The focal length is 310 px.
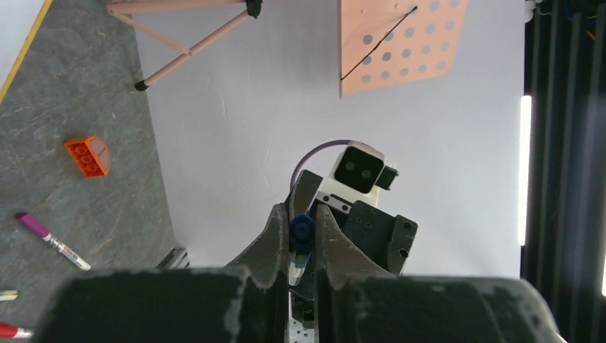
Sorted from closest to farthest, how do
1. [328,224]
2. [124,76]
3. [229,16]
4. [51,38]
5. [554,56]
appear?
[328,224] < [51,38] < [124,76] < [229,16] < [554,56]

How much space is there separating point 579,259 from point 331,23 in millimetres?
2243

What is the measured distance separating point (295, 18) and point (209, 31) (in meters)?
0.20

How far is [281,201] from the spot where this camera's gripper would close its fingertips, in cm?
67.0

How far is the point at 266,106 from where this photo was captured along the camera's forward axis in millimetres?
761

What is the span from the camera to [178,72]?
73.0cm

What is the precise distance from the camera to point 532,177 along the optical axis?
2287 millimetres

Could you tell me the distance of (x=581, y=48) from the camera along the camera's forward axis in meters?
1.84

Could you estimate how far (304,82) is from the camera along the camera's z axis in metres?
0.75

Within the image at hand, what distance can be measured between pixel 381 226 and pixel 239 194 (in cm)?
57.3

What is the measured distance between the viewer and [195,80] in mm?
738

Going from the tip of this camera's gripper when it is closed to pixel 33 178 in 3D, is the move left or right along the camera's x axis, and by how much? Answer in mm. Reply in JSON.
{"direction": "left", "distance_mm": 347}

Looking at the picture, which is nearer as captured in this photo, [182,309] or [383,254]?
[182,309]

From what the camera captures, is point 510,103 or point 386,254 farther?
point 510,103

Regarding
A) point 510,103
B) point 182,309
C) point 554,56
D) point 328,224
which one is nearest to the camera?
point 182,309

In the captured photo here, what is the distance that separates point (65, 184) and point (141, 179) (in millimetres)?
208

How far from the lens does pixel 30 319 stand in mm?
366

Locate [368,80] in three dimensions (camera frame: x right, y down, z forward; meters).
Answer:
(0.129, -0.199, 0.664)

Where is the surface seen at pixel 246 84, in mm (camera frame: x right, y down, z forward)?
(-150, -214, 748)

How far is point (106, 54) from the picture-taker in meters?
0.57

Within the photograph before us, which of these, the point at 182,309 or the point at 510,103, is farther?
the point at 510,103

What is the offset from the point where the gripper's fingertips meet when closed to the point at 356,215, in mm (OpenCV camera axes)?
(47, 21, 140)

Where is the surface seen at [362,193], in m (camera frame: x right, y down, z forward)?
(0.056, 0.021, 0.318)

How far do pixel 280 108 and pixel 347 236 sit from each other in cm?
54.0

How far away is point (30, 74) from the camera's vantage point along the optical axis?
1.319 feet

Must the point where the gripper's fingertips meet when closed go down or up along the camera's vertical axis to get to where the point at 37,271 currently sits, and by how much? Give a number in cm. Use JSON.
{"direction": "down", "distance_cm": 10.4}

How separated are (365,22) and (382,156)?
0.37 meters
